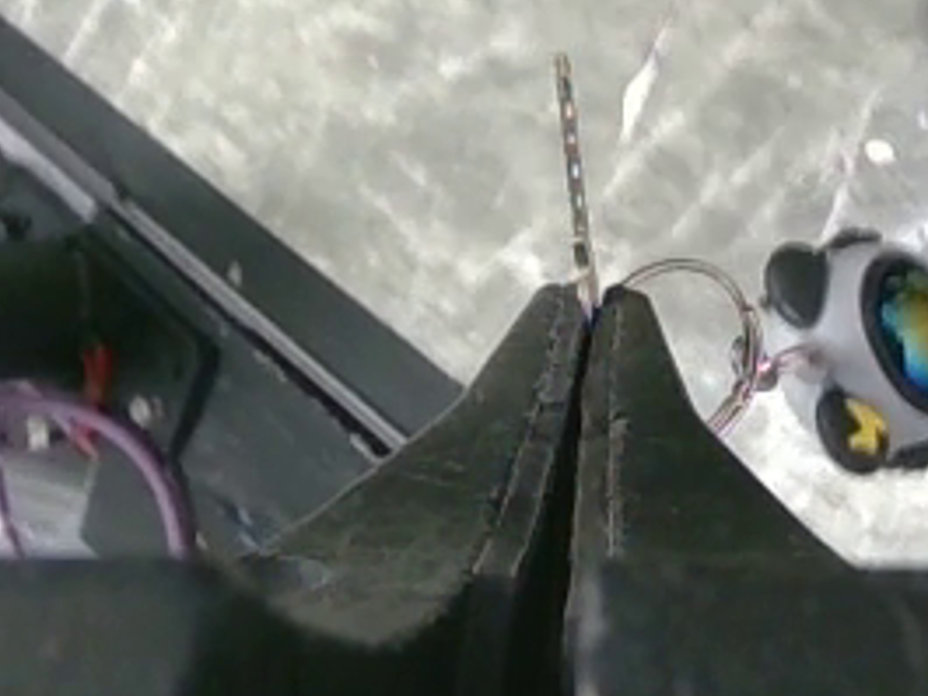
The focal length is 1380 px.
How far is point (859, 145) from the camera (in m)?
0.380
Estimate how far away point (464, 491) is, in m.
0.090
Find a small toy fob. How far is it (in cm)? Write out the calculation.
Location: (908, 348)
Opposite edges: (901, 249), (916, 469)
Size in pixels = √((916 - 901)² + (469 - 249)²) = 221 px
Physical size ≈ 2.8 cm
Distance from the camera = focal length · physical size / size in pixels = 1380 · 2.8 / 221 = 17.5 cm
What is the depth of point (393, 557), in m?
0.078
